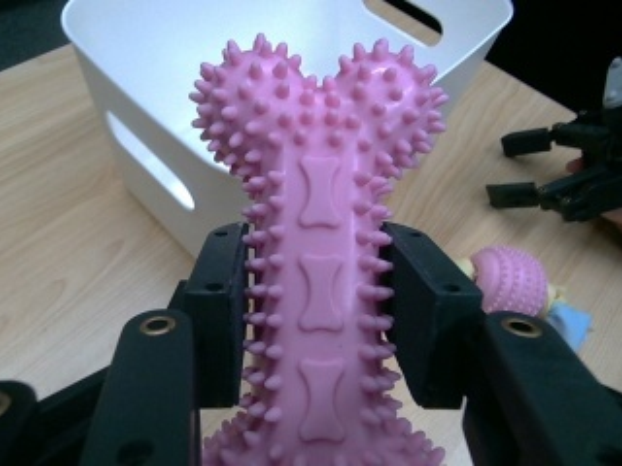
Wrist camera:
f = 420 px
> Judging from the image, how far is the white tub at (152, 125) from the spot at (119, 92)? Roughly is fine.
~3 centimetres.
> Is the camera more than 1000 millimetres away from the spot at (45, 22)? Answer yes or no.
Yes.
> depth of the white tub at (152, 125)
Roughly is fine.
~20 centimetres.
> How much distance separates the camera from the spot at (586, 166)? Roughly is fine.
~39 centimetres.
